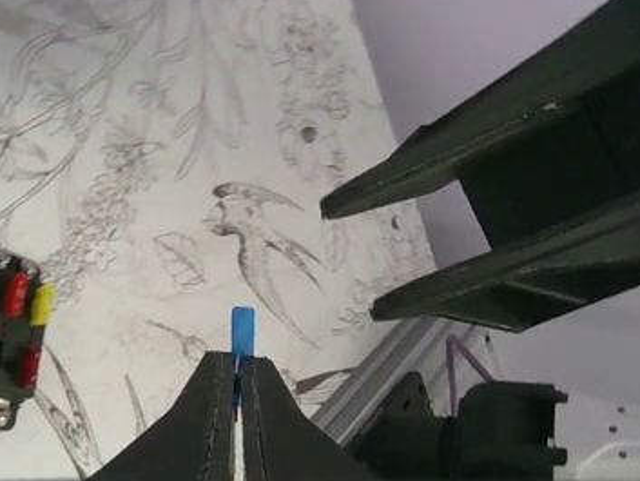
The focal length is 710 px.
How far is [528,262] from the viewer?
201mm

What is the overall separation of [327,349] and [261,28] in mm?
265

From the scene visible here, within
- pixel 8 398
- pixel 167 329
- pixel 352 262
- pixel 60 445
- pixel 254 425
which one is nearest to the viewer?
pixel 254 425

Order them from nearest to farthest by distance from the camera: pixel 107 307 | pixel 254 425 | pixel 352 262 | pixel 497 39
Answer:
1. pixel 254 425
2. pixel 107 307
3. pixel 352 262
4. pixel 497 39

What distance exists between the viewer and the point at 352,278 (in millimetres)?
628

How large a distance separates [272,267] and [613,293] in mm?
325

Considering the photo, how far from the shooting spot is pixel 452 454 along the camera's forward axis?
21.27 inches

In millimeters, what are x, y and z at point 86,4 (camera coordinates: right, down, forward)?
(-141, -142, 424)

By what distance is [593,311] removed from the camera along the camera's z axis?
0.804m

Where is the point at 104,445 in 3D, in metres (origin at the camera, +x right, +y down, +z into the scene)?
(-0.116, 0.110, 0.366)

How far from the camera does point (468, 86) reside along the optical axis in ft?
2.459

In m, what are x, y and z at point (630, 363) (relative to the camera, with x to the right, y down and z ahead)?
(0.337, 0.136, 0.804)

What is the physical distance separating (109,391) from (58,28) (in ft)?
0.687

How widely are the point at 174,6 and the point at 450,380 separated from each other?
0.458 m

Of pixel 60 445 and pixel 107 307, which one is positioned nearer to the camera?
pixel 60 445

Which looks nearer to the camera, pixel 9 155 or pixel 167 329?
pixel 9 155

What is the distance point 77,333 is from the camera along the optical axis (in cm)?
36.7

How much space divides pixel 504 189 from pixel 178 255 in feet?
0.818

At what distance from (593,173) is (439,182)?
0.161 ft

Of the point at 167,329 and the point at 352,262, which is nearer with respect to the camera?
the point at 167,329

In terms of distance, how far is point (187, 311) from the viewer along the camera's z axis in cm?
44.3

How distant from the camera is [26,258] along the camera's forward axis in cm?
35.1

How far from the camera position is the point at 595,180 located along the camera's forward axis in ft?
0.773
